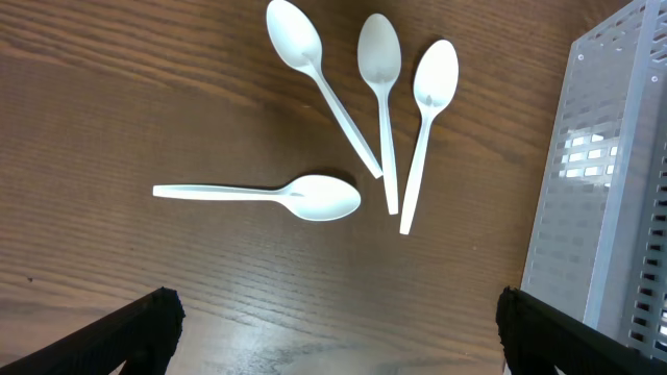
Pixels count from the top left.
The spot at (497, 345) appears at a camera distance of 303 millimetres.
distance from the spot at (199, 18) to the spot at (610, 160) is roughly 333 millimetres
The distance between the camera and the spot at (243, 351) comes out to 280 millimetres.
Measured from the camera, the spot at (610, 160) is 232 millimetres away.
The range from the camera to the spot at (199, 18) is 282 millimetres.
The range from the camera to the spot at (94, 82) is 273 millimetres.
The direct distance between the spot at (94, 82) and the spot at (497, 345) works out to 413 millimetres.
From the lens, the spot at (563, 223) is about 268 millimetres away.
